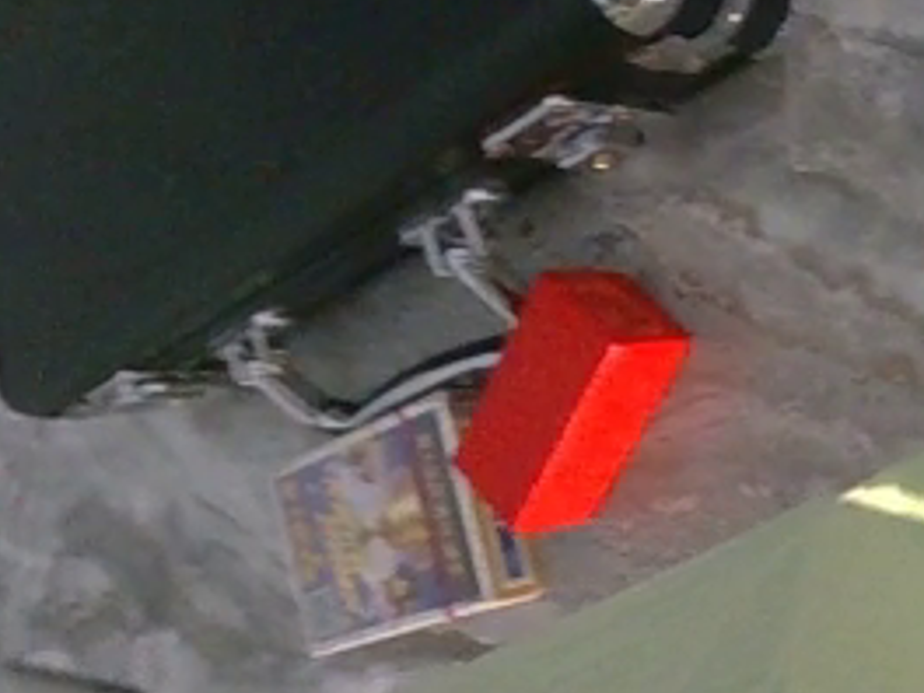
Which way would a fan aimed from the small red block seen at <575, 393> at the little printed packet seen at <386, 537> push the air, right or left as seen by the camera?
left

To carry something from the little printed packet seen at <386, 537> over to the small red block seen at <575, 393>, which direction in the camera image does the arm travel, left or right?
right

